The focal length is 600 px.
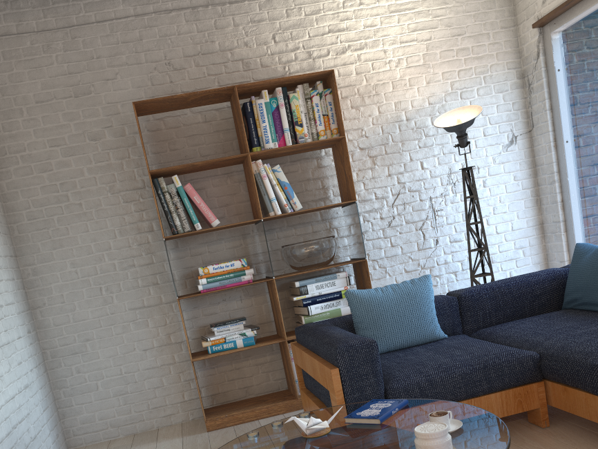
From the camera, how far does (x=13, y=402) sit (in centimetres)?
320

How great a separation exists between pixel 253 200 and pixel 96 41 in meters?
1.50

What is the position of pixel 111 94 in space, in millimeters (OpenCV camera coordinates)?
(-1284, -866, 4341)

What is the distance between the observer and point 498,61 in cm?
491

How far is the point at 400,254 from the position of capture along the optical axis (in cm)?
467

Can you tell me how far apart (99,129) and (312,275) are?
5.91 feet

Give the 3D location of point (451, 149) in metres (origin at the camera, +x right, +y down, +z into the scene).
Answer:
(1.15, -0.55, 4.80)

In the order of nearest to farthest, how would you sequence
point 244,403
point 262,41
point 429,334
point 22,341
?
1. point 429,334
2. point 22,341
3. point 244,403
4. point 262,41

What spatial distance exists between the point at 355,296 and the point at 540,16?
260 centimetres

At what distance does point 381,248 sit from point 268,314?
0.99 m

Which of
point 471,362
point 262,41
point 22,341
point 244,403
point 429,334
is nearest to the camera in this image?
point 471,362

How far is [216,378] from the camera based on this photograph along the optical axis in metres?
4.33

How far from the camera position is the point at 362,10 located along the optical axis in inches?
186

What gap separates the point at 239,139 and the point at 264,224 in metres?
0.61

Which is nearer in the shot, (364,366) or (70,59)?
(364,366)

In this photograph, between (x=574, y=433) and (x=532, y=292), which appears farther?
(x=532, y=292)

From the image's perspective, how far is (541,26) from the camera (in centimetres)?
471

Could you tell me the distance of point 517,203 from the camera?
488cm

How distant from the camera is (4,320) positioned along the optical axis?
11.3ft

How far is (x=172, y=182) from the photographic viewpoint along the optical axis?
4.38m

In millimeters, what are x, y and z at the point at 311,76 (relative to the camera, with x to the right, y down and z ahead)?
(80, -949, 4242)

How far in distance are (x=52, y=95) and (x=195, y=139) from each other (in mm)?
976

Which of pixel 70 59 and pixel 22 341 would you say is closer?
pixel 22 341
